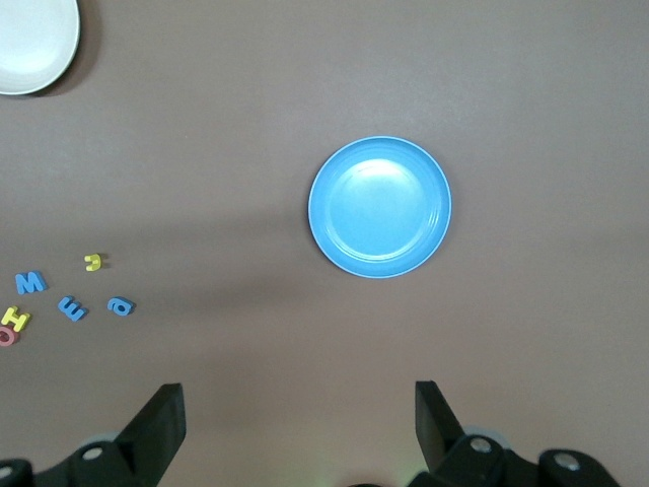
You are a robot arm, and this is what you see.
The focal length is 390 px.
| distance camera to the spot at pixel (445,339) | 60.9 centimetres |
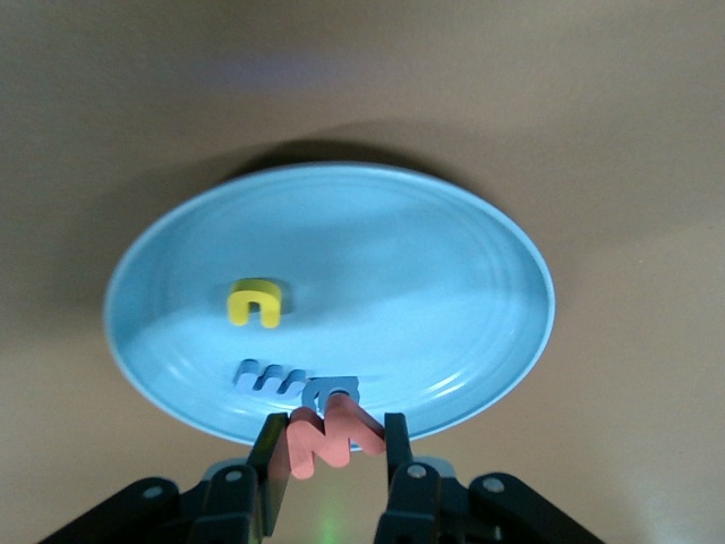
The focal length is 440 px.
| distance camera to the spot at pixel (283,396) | 25.1 centimetres |
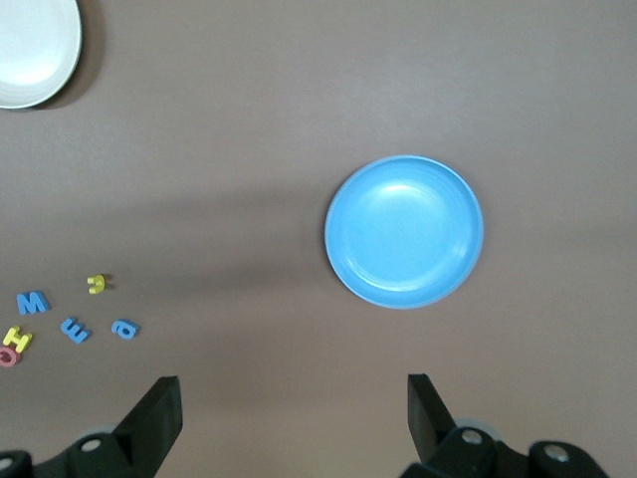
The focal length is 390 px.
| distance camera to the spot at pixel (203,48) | 46.5 centimetres |
